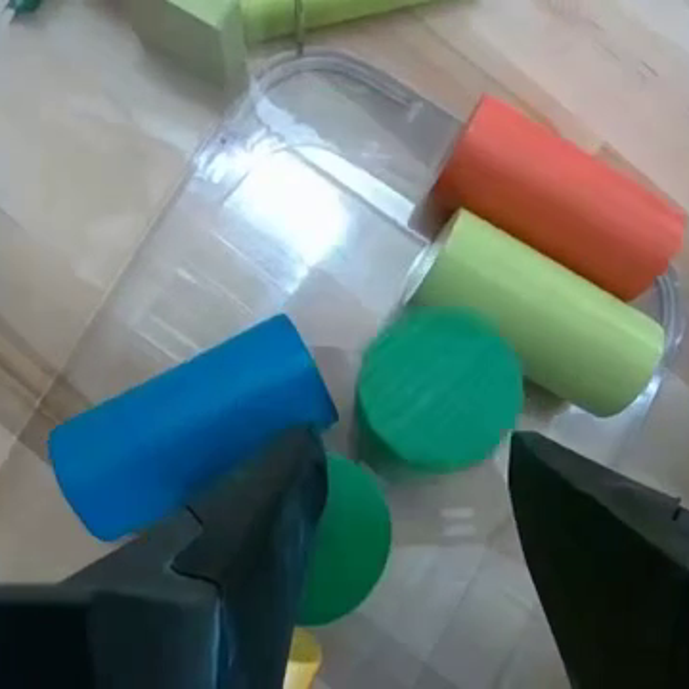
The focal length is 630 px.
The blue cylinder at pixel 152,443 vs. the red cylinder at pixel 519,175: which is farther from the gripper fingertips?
The red cylinder
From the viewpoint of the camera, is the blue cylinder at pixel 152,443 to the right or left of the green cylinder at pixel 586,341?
Left
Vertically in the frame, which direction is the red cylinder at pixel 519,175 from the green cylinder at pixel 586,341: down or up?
Up
